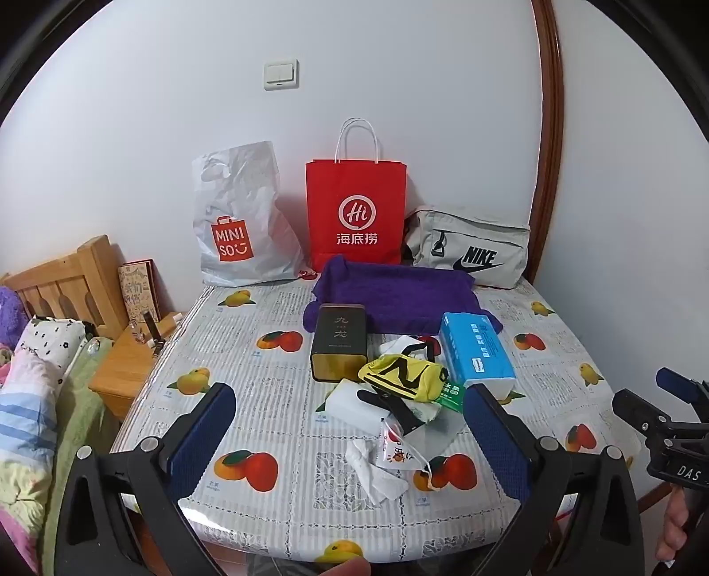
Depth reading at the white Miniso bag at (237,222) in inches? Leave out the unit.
19.8
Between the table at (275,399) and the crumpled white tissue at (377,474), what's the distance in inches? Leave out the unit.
7.2
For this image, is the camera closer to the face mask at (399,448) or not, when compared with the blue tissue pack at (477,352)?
Yes
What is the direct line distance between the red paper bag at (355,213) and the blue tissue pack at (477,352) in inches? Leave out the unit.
16.0
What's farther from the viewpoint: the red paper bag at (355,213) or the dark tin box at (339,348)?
red paper bag
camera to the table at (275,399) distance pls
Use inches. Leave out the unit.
14.6
